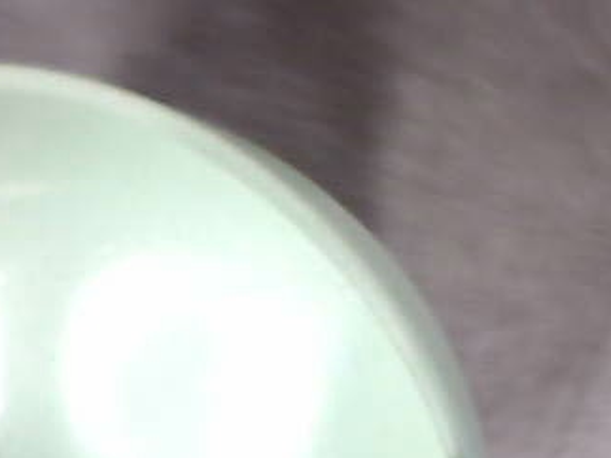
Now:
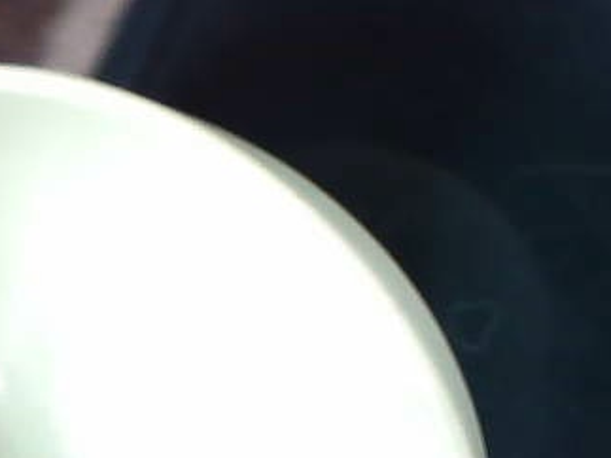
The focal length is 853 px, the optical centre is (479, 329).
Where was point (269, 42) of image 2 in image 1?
out of view
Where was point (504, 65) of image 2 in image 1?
out of view
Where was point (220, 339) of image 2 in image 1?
out of view
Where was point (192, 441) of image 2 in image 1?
out of view
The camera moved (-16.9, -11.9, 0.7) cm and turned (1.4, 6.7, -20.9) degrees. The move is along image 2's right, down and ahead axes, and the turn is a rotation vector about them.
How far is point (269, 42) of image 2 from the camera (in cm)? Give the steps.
Same point in image 1: out of view, so can't triangulate
Estimated depth ≈ 17.7 cm
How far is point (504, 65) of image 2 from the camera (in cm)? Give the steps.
Same point in image 1: out of view, so can't triangulate
Estimated depth ≈ 17.3 cm
